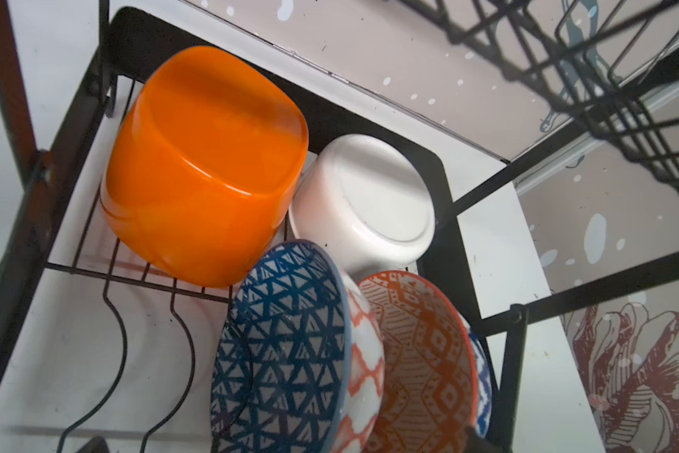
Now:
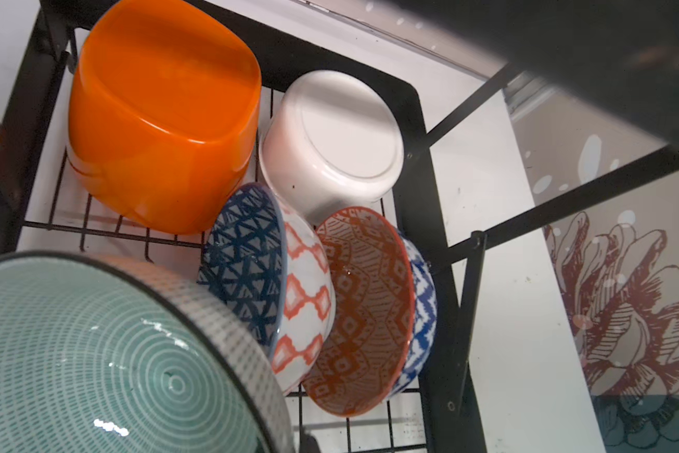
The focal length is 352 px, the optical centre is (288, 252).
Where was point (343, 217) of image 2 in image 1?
[381, 280]
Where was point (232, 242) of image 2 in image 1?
[263, 299]
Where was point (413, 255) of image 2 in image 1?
[468, 328]
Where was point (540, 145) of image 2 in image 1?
[545, 220]
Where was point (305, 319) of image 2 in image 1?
[365, 397]
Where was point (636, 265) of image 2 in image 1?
[651, 346]
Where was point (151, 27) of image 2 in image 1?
[207, 79]
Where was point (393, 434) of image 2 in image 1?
out of view
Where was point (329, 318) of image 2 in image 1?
[382, 394]
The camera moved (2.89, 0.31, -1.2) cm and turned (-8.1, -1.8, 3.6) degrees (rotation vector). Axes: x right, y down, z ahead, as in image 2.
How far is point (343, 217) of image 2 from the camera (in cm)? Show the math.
Same point in image 1: (381, 280)
Lens distortion: small
With the camera's turn undone = (381, 280) rotated by (8.1, 1.8, -3.6) degrees = (393, 224)
Disparity in x = 393 - 343 = 50 px
Pixels from centre = 393 - 288 = 105 px
Depth = (focal length · move right - pixels from centre · move ahead) / disparity = (352 · 2.89 - 105 · (-1.2)) / 50 = (1017.28 - (-126)) / 50 = 1143.28 / 50 = 22.9 cm
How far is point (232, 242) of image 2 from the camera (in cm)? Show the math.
Same point in image 1: (263, 299)
Lens distortion: small
With the camera's turn undone = (263, 299) rotated by (8.1, 1.8, -3.6) degrees = (276, 250)
Disparity in x = 276 - 232 = 44 px
Pixels from centre = 276 - 288 = -12 px
Depth = (focal length · move right - pixels from centre · move ahead) / disparity = (352 · 2.89 - (-12) · (-1.2)) / 44 = (1017.28 - 14.4) / 44 = 1002.88 / 44 = 22.8 cm
